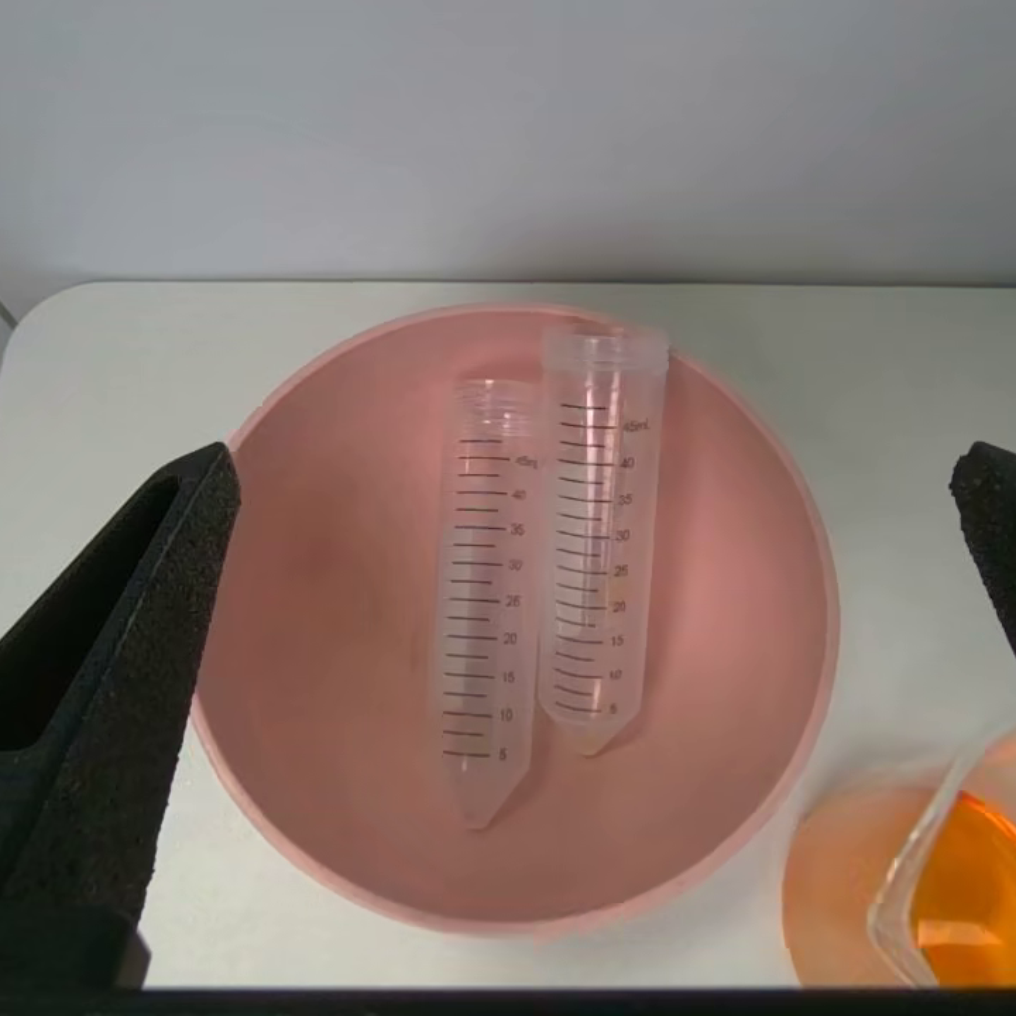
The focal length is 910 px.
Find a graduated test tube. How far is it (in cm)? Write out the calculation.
Position in the image: (486, 608)
Edges: (476, 827), (495, 382)
Span in pixels = sqrt((495 - 476)^2 + (827 - 382)^2) = 445 px
Real span ≈ 12.0 cm
Depth = focal length * real span / span in pixels = 910 * 12.0 / 445 = 24.5 cm
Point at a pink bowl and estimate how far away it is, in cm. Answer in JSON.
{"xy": [618, 823], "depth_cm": 22.6}
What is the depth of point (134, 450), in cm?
30.0
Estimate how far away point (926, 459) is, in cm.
30.6
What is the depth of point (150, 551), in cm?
9.6
